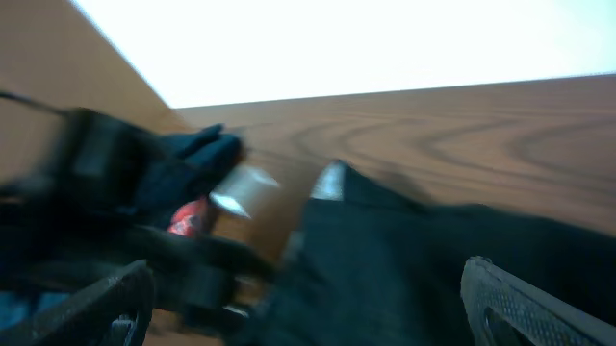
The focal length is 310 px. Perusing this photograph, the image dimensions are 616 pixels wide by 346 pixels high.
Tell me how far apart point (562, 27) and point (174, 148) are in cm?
53.2

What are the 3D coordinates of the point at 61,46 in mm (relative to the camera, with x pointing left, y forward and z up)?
(537, 680, 275)

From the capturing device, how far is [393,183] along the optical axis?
0.339 meters

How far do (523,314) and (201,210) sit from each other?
40.9 centimetres

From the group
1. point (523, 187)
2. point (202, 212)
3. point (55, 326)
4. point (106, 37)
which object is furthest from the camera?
point (106, 37)

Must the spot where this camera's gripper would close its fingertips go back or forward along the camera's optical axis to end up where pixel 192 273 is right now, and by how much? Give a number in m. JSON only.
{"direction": "forward", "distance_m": 0.117}

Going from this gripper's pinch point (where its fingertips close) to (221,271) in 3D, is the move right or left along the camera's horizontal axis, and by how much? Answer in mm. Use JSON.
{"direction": "left", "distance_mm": 58}

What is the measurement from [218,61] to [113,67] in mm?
337

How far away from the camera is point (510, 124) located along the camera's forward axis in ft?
1.046

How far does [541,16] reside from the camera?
0.972 ft

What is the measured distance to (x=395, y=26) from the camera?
1.230 ft

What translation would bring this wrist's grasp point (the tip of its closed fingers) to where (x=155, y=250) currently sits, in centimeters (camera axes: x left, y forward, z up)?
(10.2, 11.8, -1.9)

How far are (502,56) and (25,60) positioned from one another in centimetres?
86.2

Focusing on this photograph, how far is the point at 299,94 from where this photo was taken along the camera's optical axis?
1.824 ft

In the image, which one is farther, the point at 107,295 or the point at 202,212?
the point at 202,212

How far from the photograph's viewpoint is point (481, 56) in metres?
0.351

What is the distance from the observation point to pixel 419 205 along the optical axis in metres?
0.293

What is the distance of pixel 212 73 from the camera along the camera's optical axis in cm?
63.7

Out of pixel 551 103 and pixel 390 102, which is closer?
pixel 551 103

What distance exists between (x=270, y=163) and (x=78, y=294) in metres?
0.397

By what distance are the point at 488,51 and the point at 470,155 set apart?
0.411 feet

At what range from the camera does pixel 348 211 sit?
0.913ft

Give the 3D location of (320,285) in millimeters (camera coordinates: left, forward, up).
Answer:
(-12, 248, -91)

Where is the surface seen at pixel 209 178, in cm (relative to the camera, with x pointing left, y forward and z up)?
(14.1, 46.1, -1.0)

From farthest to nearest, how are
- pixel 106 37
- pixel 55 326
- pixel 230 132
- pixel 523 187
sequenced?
1. pixel 106 37
2. pixel 230 132
3. pixel 523 187
4. pixel 55 326

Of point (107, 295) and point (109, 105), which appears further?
point (109, 105)

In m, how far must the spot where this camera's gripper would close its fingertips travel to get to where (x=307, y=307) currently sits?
0.162
